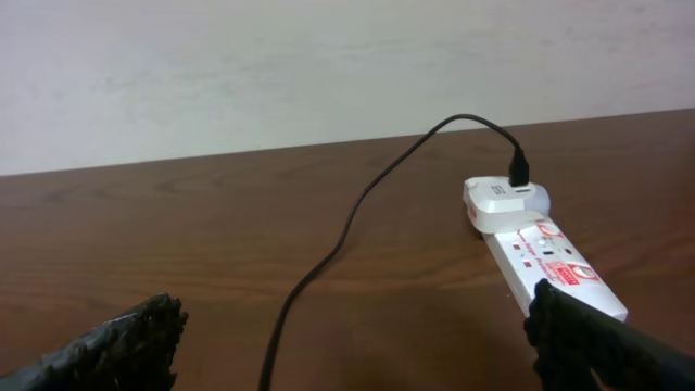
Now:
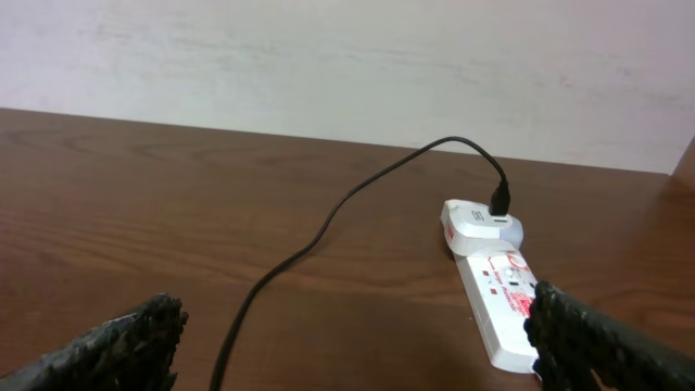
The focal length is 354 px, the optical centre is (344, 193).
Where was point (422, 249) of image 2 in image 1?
[449, 233]
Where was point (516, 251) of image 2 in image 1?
[546, 219]
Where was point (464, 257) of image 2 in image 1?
[492, 235]
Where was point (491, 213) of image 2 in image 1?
[511, 185]
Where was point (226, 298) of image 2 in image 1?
[262, 314]
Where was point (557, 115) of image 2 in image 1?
[570, 70]
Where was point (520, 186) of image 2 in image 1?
[544, 150]
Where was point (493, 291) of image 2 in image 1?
[527, 264]
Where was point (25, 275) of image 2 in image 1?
[79, 322]
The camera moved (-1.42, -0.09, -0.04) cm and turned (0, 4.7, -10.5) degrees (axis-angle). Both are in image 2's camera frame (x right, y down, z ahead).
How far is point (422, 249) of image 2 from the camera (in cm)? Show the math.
Same point in image 1: (449, 233)
Lens distortion: small
Corrected for the turn = (449, 233) rotated by (0, -4.7, 10.5) degrees = (409, 248)
Parallax in x = 409 - 422 = -13 px
Pixels from centre = 409 - 344 = 65 px
Depth = (focal length · move right - pixels from centre · move ahead) / parallax = (354 · (-1.42) - 65 · (-0.04)) / (-13) = (-502.68 - (-2.6)) / (-13) = -500.08 / (-13) = 38.5 cm
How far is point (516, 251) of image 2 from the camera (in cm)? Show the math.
Same point in image 1: (546, 219)
Lens distortion: small
Corrected for the turn = (546, 219) rotated by (0, -4.7, 10.5) degrees = (502, 250)
Parallax in x = 502 - 516 = -14 px
Pixels from centre = 502 - 344 = 158 px
Depth = (focal length · move right - pixels from centre · move ahead) / parallax = (354 · (-1.42) - 158 · (-0.04)) / (-14) = (-502.68 - (-6.32)) / (-14) = -496.36 / (-14) = 35.5 cm
